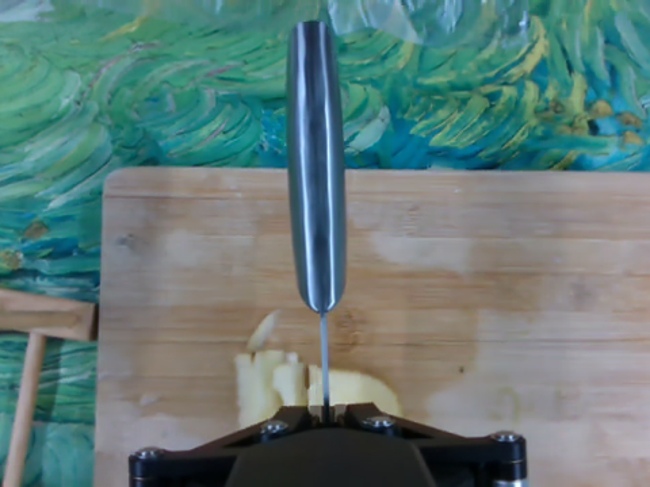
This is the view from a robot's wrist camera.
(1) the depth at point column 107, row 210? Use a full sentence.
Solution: Looking through the camera, point column 107, row 210 is about 0.352 m away.
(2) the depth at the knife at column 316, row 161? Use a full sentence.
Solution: Looking through the camera, the knife at column 316, row 161 is about 0.175 m away.
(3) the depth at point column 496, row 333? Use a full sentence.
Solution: Looking through the camera, point column 496, row 333 is about 0.340 m away.
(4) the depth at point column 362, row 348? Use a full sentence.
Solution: Looking through the camera, point column 362, row 348 is about 0.340 m away.
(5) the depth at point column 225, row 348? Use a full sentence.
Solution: Looking through the camera, point column 225, row 348 is about 0.343 m away.
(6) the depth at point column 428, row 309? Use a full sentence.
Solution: Looking through the camera, point column 428, row 309 is about 0.342 m away.
